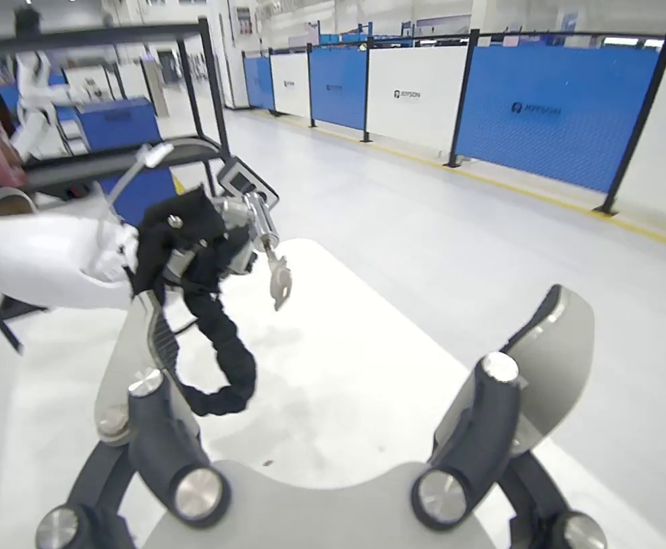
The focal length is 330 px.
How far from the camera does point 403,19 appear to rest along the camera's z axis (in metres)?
4.522

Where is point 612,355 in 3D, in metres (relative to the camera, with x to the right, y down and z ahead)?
(1.130, 0.330, 1.239)

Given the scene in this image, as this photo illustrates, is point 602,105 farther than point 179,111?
No

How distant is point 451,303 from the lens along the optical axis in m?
1.579

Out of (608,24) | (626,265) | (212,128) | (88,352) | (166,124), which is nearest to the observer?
(88,352)

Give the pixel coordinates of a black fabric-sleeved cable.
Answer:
[241,369]

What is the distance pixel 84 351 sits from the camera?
507 millimetres

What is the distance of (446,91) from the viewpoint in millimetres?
3248

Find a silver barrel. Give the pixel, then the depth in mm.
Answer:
(260, 218), 227 mm

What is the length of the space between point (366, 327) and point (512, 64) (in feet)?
10.381

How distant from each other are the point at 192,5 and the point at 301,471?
7.008m

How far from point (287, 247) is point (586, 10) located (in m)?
4.336

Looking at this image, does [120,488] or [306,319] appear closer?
[120,488]

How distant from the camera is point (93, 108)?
160.1 cm

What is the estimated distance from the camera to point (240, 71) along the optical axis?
5194 millimetres

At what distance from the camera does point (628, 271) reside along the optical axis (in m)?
1.685

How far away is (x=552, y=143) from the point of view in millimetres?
2495

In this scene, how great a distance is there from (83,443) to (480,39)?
14.000 feet

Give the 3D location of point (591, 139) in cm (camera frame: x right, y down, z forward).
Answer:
(191.0, -100.6, 224.8)
